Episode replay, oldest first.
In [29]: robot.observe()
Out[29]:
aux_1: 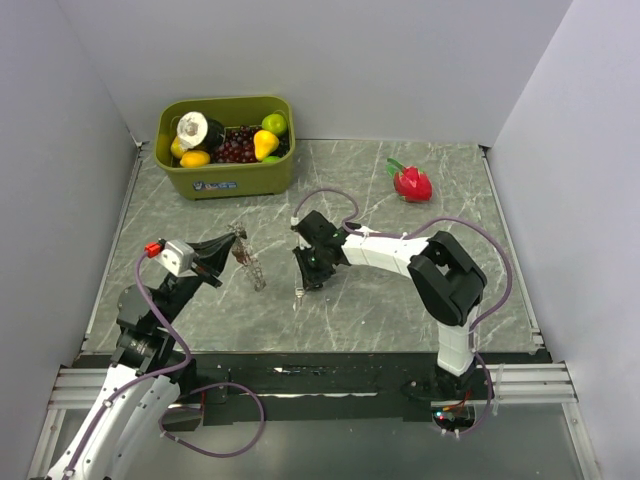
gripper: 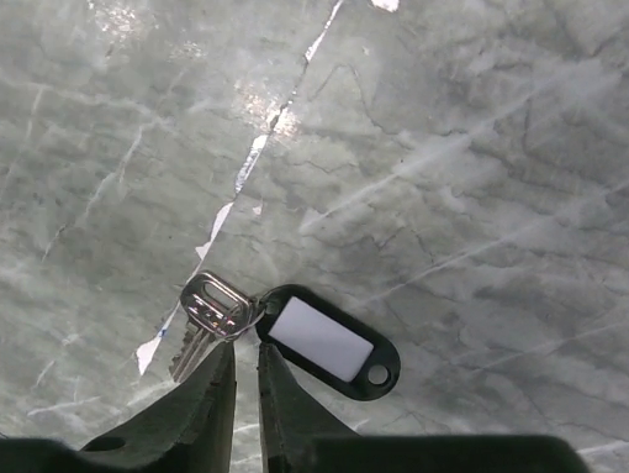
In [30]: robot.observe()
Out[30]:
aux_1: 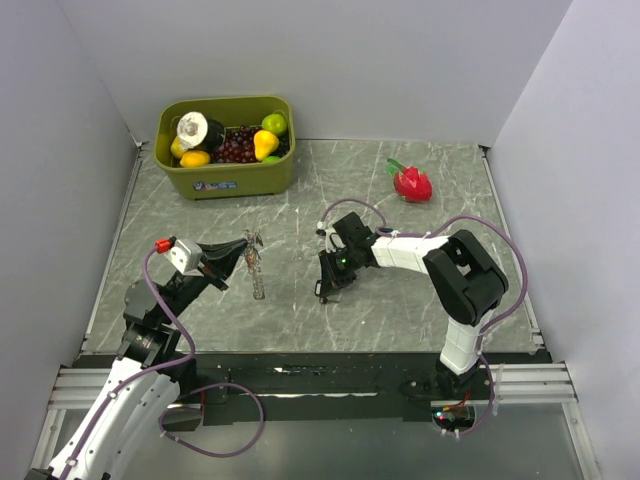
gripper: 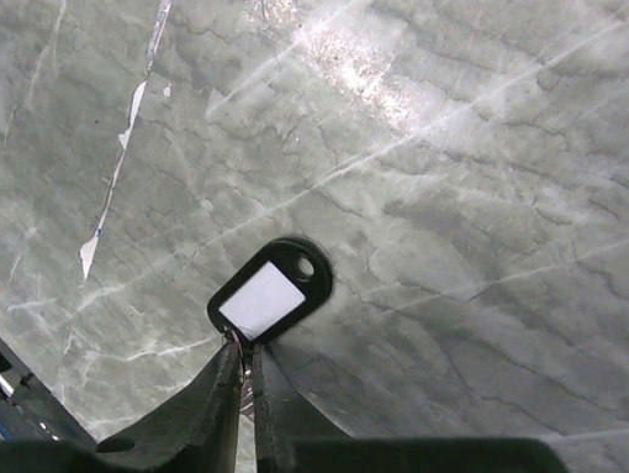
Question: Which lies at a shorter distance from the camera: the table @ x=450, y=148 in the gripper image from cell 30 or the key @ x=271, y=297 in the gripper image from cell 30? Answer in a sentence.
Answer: Checking the table @ x=450, y=148 in the gripper image from cell 30 against the key @ x=271, y=297 in the gripper image from cell 30, the one with less depth is the table.

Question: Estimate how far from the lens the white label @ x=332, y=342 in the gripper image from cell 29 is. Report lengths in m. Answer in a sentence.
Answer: The white label @ x=332, y=342 in the gripper image from cell 29 sits 0.154 m from the camera.

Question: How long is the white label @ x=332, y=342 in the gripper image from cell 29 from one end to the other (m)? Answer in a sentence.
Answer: Measured end to end, the white label @ x=332, y=342 in the gripper image from cell 29 is approximately 0.031 m.

